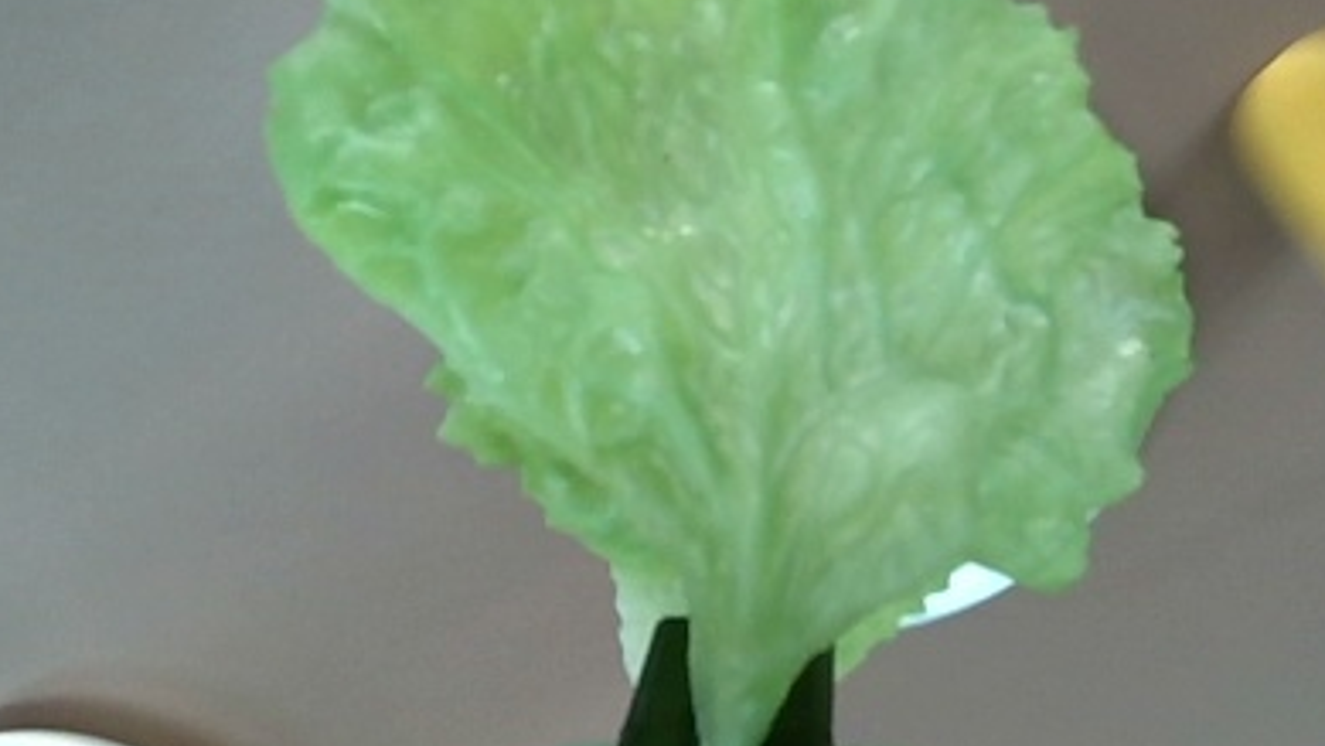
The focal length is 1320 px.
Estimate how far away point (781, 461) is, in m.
0.149
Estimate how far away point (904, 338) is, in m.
0.149
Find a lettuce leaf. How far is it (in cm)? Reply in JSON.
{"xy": [771, 243], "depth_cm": 14.6}
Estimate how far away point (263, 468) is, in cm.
48.9
